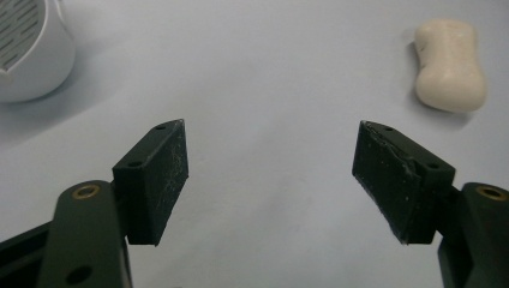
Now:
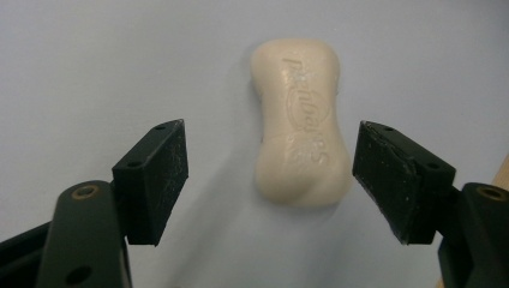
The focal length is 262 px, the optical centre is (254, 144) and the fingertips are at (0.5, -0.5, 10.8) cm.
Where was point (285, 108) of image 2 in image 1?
[448, 46]
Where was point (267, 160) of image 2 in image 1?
[430, 73]
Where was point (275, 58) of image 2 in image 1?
[441, 23]
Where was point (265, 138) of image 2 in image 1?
[429, 63]
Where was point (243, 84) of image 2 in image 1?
[403, 46]
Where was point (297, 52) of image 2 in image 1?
[454, 22]
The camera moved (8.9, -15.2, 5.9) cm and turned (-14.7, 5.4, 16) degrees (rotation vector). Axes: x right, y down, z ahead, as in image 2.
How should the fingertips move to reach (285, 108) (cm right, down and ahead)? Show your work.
In image 1: (448, 46)
Lens distortion: small
With the camera's turn undone = (448, 46) rotated by (14.7, -5.4, -16) degrees = (394, -86)
Disparity in y = -86 − 108 = -194 px
Pixels from centre = -86 − 144 = -230 px
Depth = (focal length × move down − pixels from centre × move ahead) / disparity = (262 × (-15.2) − (-230) × 5.9) / (-194) = (-3982.4 − (-1357)) / (-194) = -2625.4 / (-194) = 13.5 cm
Right of the camera = (x − centre x) × depth / focal length = (285 − 254) × 13.5 / 262 = 1.6 cm
Down from the camera = (y − centre y) × depth / focal length = (108 − 144) × 13.5 / 262 = -1.9 cm
From the fingertips = (right, down, depth) − fingertips = (1.6, -1.9, 13.5) − (0.5, -0.5, 10.8) = (1.1, -1.4, 2.7) cm
Between the fingers? no
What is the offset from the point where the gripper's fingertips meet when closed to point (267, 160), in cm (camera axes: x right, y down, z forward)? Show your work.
In image 1: (430, 73)
Lens distortion: small
With the camera's turn undone = (430, 73) rotated by (14.7, -5.4, -16) degrees = (379, -48)
Disparity in y = -48 − 160 = -208 px
Pixels from centre = -48 − 144 = -192 px
Depth = (focal length × move down − pixels from centre × move ahead) / disparity = (262 × (-15.2) − (-192) × 5.9) / (-208) = (-3982.4 − (-1132.8)) / (-208) = -2849.6 / (-208) = 13.7 cm
Right of the camera = (x − centre x) × depth / focal length = (267 − 254) × 13.7 / 262 = 0.7 cm
Down from the camera = (y − centre y) × depth / focal length = (160 − 144) × 13.7 / 262 = 0.8 cm
From the fingertips = (right, down, depth) − fingertips = (0.7, 0.8, 13.7) − (0.5, -0.5, 10.8) = (0.2, 1.3, 2.9) cm
Between the fingers? no
